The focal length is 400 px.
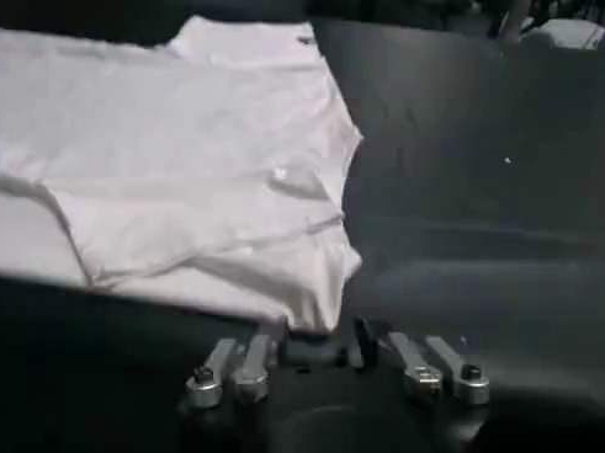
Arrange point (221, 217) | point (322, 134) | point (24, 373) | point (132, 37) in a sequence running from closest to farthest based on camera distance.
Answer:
point (24, 373)
point (221, 217)
point (322, 134)
point (132, 37)

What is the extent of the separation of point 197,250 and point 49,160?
17.4 centimetres

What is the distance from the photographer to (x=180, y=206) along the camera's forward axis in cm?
31.9

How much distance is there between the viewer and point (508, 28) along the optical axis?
1.575 metres

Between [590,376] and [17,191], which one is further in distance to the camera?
[17,191]

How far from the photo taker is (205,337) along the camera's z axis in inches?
9.90

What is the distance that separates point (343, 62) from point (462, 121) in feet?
0.589

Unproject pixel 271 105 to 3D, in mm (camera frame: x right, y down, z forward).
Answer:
(-34, -132, 440)

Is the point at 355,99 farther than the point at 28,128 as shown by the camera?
Yes

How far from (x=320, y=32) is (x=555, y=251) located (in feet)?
1.460

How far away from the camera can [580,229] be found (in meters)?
0.354

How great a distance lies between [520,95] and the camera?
0.522 meters

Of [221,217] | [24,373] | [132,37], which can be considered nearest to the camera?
[24,373]

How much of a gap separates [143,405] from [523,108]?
1.701 feet

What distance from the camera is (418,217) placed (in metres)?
0.345

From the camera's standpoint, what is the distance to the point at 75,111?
1.318 ft

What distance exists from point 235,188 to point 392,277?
0.480 ft

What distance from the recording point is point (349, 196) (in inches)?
13.96

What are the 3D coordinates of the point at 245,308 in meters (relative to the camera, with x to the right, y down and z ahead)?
(-0.037, 0.054, 0.262)

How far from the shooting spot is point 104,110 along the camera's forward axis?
406 mm

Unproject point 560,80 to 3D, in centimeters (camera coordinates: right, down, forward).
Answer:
(36.7, -20.8, 56.6)

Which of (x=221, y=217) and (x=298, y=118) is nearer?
(x=221, y=217)

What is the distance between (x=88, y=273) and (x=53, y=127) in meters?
0.191
